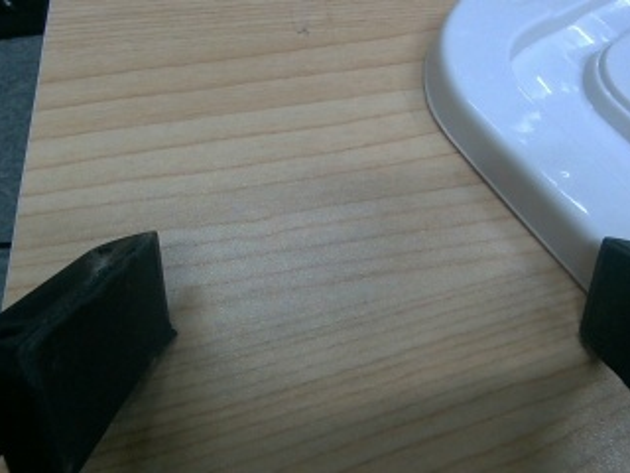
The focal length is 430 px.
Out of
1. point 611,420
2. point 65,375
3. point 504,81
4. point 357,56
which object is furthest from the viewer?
point 357,56

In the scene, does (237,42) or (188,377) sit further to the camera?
(237,42)

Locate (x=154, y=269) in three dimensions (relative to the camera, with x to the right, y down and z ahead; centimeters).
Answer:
(-3.1, 0.6, 8.3)

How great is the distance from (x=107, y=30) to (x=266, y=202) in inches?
3.33

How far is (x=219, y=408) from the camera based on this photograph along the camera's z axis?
0.306 ft

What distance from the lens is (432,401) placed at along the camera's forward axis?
3.61 inches

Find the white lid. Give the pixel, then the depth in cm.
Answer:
[605, 127], 11.3 cm

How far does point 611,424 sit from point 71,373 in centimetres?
10.4

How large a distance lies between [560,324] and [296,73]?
101 mm

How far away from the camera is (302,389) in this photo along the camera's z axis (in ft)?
0.309

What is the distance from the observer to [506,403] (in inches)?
3.57

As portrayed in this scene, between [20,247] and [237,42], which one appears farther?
[237,42]

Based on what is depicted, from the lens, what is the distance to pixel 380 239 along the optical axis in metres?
0.108

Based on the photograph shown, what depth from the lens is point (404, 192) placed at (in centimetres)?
11.3

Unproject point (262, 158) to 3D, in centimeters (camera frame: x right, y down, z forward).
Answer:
(-1.4, -2.2, 11.9)

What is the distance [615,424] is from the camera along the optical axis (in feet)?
0.288

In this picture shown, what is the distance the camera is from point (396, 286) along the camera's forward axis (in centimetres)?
10.3

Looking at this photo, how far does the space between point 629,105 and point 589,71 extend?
0.015m
